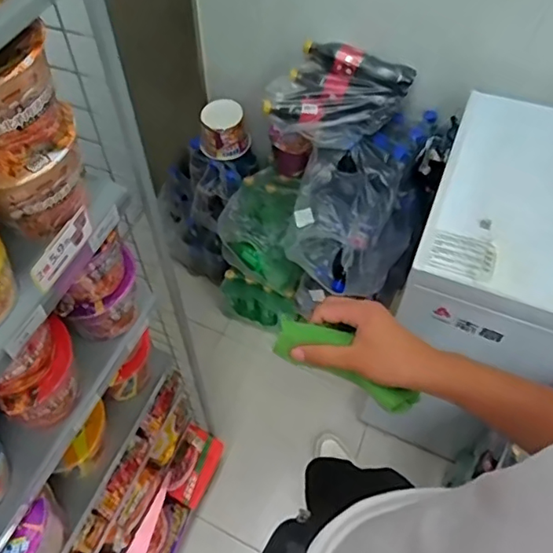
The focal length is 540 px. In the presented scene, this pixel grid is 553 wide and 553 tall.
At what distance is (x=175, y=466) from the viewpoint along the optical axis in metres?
1.376

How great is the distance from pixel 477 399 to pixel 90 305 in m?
0.458

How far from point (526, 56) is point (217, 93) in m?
0.838

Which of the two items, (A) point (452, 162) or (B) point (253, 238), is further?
(B) point (253, 238)

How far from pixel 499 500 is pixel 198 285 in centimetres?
153.0

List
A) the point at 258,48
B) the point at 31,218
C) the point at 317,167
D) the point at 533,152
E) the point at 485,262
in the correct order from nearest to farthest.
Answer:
the point at 31,218 → the point at 485,262 → the point at 533,152 → the point at 317,167 → the point at 258,48

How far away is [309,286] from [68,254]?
0.934 m

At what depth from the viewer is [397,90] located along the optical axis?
1.138 m

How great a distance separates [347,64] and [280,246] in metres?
0.487

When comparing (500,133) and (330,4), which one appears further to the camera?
(330,4)

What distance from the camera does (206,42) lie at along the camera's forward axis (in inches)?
55.45

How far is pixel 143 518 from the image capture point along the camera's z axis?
117.9 centimetres

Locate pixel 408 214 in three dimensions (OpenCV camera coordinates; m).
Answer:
(0.307, -0.152, 1.318)

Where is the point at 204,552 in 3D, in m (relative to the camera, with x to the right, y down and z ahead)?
(-0.192, 0.707, 1.466)

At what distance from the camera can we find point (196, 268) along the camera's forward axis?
6.021 ft

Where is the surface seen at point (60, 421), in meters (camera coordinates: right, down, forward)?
(-0.289, 0.191, 0.714)

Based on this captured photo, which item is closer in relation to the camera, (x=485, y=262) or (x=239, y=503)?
(x=485, y=262)

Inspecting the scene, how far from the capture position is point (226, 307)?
5.907ft

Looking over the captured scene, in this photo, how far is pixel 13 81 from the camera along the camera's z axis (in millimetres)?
411

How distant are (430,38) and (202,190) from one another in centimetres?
78.6

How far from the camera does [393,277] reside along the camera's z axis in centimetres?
140.2

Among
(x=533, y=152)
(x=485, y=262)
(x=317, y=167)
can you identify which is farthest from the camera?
(x=317, y=167)

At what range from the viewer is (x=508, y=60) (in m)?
1.513
